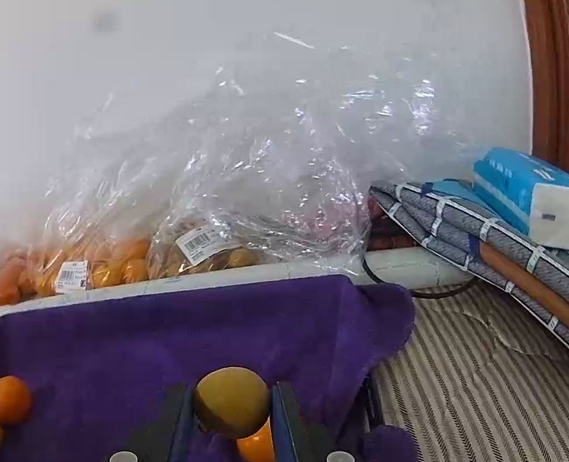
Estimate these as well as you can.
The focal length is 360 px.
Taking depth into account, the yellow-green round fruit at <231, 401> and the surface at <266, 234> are 208 millimetres apart.
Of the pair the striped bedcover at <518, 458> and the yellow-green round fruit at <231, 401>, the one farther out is the striped bedcover.
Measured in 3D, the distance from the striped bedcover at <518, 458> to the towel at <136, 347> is 283 millimetres.
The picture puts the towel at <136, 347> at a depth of 258 millimetres.
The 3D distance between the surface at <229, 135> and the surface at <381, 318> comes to 227 millimetres.
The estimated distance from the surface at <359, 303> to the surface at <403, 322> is 37 millimetres.
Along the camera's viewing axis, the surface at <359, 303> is 232 millimetres out.
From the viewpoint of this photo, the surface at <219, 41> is 363 millimetres away.
